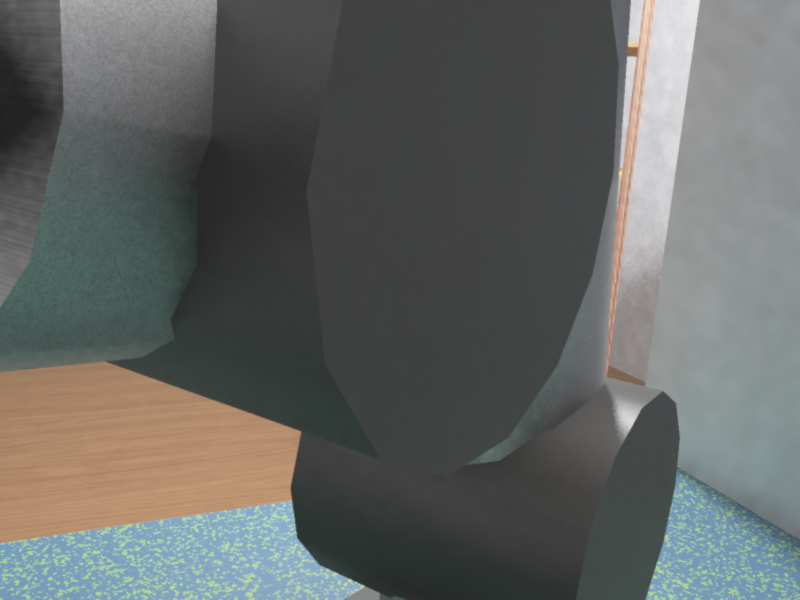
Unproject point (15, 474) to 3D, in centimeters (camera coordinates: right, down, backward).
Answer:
(-94.3, 42.8, -199.2)

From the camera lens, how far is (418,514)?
26.7 centimetres

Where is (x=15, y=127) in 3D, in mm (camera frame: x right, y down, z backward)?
(-44, -20, -92)

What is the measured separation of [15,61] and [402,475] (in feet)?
0.670

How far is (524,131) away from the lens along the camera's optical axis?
139 millimetres

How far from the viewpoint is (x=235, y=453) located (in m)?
2.188

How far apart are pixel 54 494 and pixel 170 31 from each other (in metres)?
2.032

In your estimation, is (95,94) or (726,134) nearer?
(95,94)

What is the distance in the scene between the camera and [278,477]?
206.7cm

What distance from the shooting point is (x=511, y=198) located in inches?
5.48

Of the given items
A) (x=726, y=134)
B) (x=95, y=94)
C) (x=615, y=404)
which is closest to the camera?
(x=95, y=94)

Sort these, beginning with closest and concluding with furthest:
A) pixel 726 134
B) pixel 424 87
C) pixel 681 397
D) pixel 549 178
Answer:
pixel 424 87 → pixel 549 178 → pixel 726 134 → pixel 681 397

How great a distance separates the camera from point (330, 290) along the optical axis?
0.334ft

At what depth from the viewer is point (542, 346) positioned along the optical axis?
0.534 feet

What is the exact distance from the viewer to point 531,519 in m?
0.246

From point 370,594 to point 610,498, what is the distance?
0.509 ft

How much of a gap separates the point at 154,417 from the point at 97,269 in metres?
2.418

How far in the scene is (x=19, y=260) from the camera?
3.64 inches

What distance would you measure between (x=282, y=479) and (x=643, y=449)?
1.872 metres

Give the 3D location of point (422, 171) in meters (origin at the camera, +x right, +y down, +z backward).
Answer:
(0.003, -0.018, -0.114)

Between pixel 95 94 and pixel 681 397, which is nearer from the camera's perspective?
pixel 95 94

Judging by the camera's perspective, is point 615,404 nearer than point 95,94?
No

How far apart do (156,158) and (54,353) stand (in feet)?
0.111
